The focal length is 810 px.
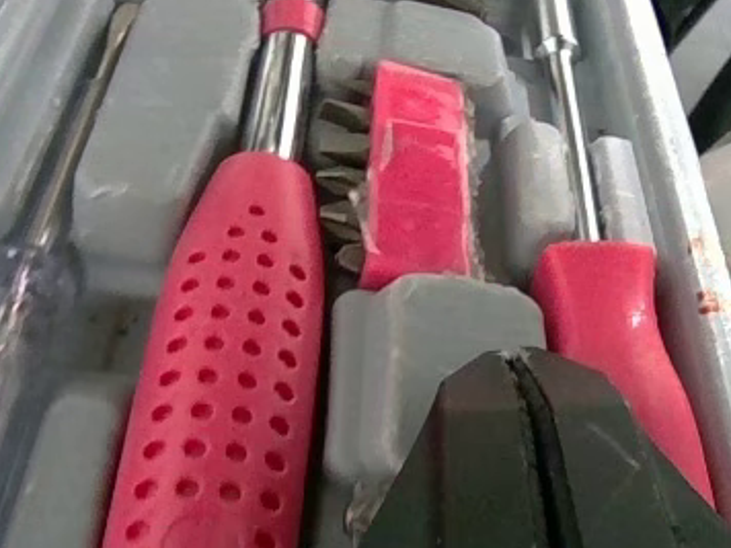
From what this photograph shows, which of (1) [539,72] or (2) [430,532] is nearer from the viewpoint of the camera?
(2) [430,532]

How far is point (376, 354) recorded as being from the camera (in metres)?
0.100

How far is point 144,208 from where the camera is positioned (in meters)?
0.112

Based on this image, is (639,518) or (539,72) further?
(539,72)

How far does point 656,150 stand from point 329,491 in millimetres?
86

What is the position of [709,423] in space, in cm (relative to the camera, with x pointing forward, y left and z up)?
(10.5, -4.7, -2.1)

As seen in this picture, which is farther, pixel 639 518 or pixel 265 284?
pixel 265 284

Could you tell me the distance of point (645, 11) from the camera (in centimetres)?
17.0

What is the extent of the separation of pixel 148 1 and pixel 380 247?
0.202ft

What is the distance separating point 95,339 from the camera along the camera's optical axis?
0.343 ft

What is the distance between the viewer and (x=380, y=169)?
0.118 m

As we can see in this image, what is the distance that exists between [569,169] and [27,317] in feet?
0.280

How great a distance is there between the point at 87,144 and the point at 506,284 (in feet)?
0.209

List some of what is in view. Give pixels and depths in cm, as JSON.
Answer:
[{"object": "red screwdriver", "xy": [608, 335], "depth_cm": 10.6}, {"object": "red-handled hammer", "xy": [222, 481], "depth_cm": 8.4}]

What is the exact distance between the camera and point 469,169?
0.123m

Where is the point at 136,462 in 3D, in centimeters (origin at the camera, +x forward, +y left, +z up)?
(8.6, 2.4, -2.0)

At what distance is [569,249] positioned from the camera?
0.117 m

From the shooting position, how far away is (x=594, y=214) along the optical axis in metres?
0.126
